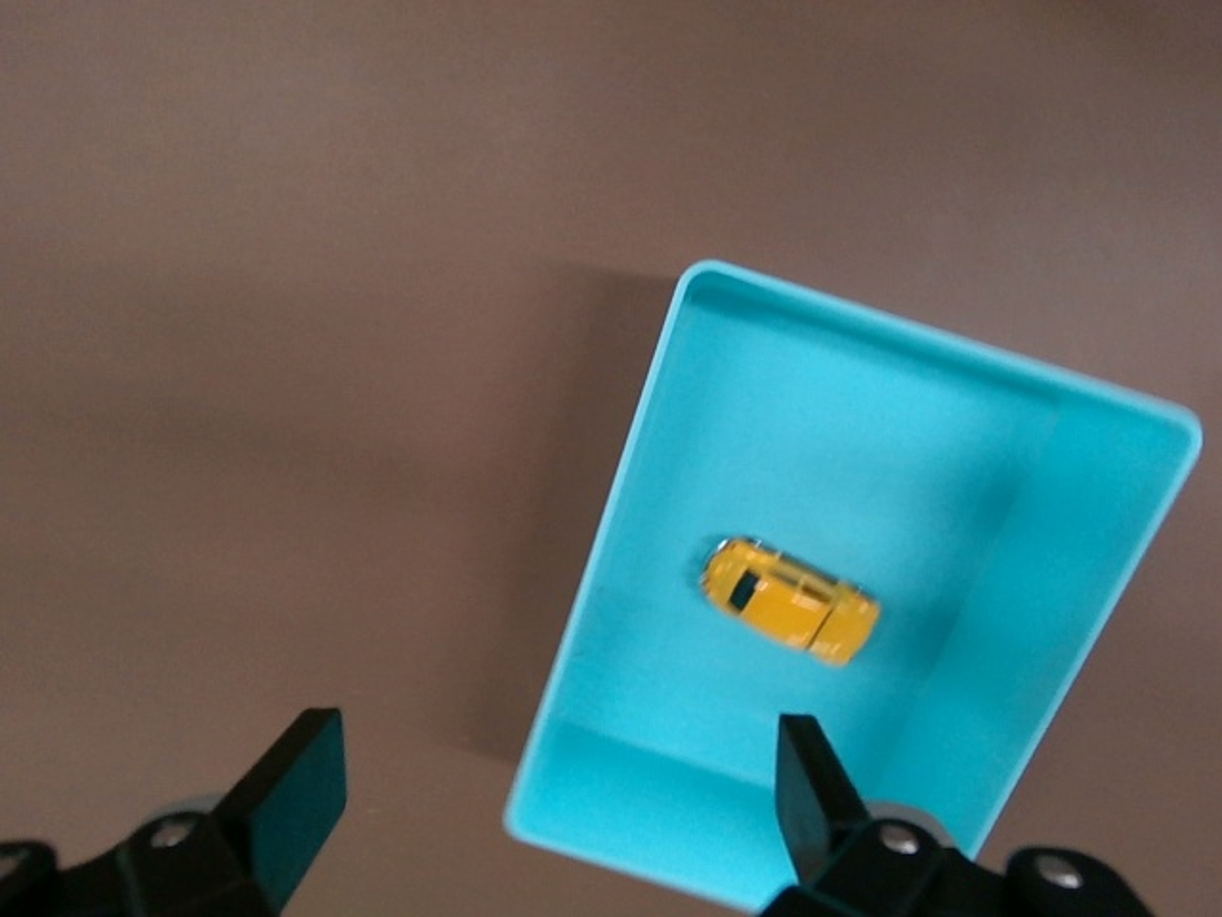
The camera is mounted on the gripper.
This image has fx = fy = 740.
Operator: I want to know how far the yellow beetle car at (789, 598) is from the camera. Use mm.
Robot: about 431 millimetres
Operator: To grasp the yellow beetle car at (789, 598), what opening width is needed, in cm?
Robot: about 5 centimetres
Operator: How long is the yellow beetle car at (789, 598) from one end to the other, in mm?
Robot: about 103 millimetres
